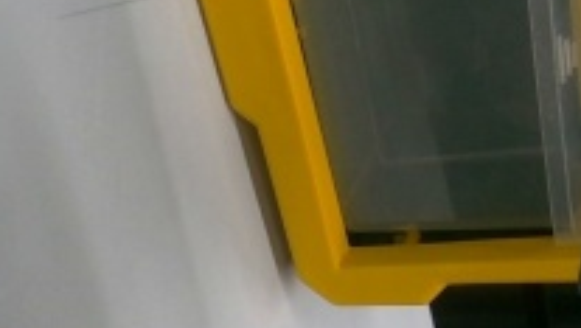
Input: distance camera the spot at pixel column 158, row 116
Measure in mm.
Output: 162
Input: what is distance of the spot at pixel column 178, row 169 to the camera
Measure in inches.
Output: 6.6
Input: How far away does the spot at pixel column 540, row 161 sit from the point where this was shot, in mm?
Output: 185
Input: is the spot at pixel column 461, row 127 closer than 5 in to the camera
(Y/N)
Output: N.
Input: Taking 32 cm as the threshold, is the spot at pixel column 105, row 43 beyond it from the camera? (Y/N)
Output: N.
